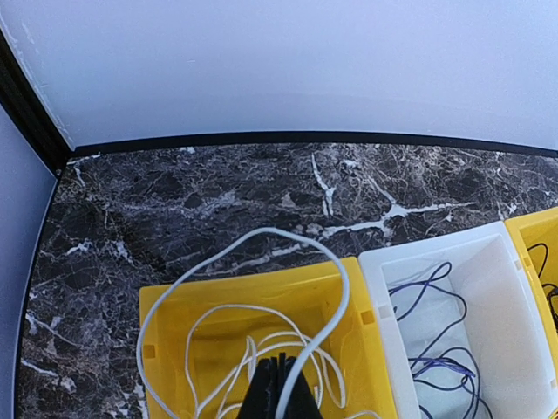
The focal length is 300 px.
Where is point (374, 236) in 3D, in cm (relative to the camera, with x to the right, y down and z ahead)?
(9.0, 2.3, 25.1)

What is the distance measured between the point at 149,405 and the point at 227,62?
0.273 metres

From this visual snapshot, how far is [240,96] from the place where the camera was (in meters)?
0.292

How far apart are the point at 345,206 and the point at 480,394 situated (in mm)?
210

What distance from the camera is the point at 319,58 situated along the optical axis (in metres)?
0.255

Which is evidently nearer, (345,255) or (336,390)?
(336,390)

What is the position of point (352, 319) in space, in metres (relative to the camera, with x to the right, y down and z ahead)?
(0.043, 0.058, 0.148)

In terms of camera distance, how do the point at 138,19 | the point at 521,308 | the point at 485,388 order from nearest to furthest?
1. the point at 521,308
2. the point at 485,388
3. the point at 138,19

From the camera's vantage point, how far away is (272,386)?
75mm

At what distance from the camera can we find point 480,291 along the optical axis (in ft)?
0.608

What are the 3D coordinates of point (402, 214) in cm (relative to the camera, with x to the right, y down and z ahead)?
(12.3, 0.3, 26.4)

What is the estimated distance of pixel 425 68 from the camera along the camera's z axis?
10.23 inches

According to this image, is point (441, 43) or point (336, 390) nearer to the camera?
point (336, 390)

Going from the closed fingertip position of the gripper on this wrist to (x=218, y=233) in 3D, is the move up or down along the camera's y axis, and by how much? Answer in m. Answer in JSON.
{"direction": "up", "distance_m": 0.035}

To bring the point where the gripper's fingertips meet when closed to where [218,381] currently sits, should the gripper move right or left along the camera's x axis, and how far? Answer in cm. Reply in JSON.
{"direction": "left", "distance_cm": 4.0}

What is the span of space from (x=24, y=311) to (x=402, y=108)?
45.4cm

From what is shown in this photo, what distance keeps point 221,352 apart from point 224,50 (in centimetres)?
25.2

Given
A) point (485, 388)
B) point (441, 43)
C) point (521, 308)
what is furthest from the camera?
point (441, 43)

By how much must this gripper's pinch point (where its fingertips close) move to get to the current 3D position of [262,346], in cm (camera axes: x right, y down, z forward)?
(-0.9, 4.1, 10.4)

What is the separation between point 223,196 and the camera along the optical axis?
0.270 m

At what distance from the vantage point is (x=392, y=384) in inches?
4.84

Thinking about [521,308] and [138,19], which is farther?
[138,19]

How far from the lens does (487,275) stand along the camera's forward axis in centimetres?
17.7

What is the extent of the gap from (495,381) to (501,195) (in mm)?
215

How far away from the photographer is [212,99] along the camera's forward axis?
29.2 cm

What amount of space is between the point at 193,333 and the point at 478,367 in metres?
0.229

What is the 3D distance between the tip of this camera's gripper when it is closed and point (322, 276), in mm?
69
